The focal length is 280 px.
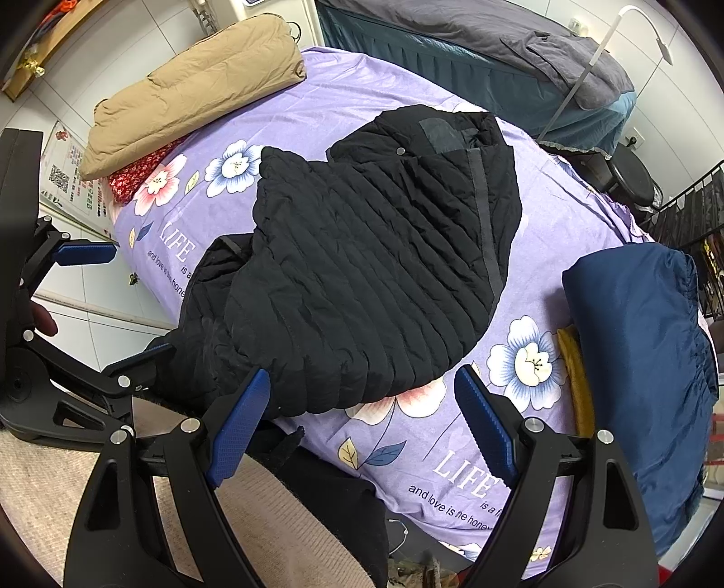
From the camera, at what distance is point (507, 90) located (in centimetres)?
64.7

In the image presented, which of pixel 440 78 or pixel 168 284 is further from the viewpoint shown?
pixel 440 78

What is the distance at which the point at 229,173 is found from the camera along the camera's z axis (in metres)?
0.45

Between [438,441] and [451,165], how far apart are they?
12.48 inches

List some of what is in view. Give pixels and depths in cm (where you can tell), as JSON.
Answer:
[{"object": "folded tan padded coat", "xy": [195, 91], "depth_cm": 40.0}, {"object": "smooth navy garment", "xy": [634, 362]}]

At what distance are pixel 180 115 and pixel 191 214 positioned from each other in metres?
0.25

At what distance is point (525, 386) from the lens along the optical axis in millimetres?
302

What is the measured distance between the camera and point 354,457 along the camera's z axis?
0.31 metres

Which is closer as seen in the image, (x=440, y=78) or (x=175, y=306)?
(x=175, y=306)

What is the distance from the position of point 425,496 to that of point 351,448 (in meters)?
0.12

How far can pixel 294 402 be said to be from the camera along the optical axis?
199mm

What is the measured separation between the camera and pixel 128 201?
18.44 inches

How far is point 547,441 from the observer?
0.201 ft

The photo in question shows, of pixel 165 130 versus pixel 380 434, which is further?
pixel 165 130

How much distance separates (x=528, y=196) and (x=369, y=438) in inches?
17.24

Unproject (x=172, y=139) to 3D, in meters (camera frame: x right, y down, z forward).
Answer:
(-0.423, -0.346, 0.451)

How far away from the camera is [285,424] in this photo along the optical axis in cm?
32.4

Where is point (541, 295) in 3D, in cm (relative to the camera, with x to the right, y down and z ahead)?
(26.0, 0.5, 33.4)
